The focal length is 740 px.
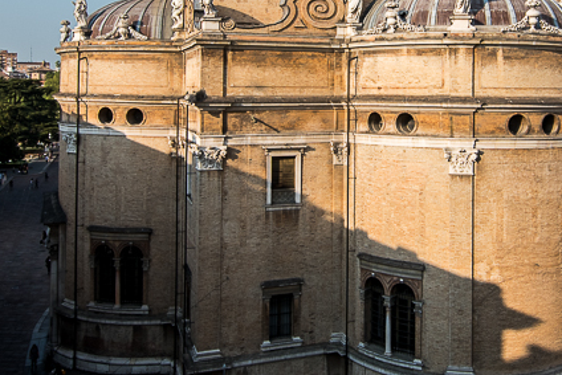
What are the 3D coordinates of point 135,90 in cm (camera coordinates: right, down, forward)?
(-568, -395, 3051)

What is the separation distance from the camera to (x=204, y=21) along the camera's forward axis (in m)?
25.4

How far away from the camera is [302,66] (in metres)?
26.0

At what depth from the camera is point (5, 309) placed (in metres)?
43.0

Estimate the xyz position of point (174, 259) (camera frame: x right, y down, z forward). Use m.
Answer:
(-4.13, 2.77, 31.38)

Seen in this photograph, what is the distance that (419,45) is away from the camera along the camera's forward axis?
23.4 metres

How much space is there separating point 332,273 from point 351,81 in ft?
23.0

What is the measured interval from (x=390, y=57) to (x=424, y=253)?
6634mm

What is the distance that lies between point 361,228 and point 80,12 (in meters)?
15.5

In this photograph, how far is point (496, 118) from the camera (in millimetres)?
22869

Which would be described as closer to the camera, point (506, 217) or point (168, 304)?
point (506, 217)

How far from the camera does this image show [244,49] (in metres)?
25.5

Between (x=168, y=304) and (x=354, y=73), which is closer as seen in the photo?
(x=354, y=73)

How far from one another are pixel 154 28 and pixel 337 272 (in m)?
13.1

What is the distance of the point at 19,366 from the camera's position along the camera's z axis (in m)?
34.5

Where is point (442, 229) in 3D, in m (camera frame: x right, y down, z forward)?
(5.21, 1.37, 23.58)

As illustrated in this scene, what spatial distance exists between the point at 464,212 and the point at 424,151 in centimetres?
237

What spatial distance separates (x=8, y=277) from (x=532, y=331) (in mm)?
35340

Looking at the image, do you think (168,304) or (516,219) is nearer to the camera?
(516,219)

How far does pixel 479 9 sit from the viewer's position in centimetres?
2398

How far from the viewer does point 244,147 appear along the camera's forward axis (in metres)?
26.0
